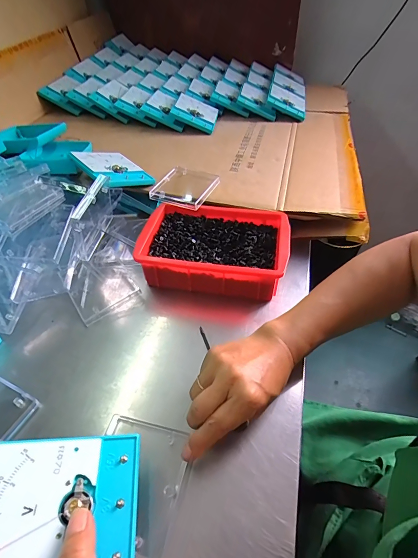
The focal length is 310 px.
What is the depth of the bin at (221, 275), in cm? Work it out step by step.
Endpoints: (136, 240), (288, 261)
Physical size ≈ 22.9 cm
Size in the image = sqrt((288 - 136)^2 + (261 - 240)^2) = 153 px
Distance from the camera = focal length * physical size / size in the image = 310 * 22.9 / 153 = 46.4 cm
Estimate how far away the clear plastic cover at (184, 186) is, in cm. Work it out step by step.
Endpoints: (149, 196), (219, 178)
Physical size ≈ 12.1 cm
Size in the image = sqrt((219 - 149)^2 + (196 - 178)^2) = 72 px
Distance from the camera = focal length * physical size / size in the image = 310 * 12.1 / 72 = 52.1 cm
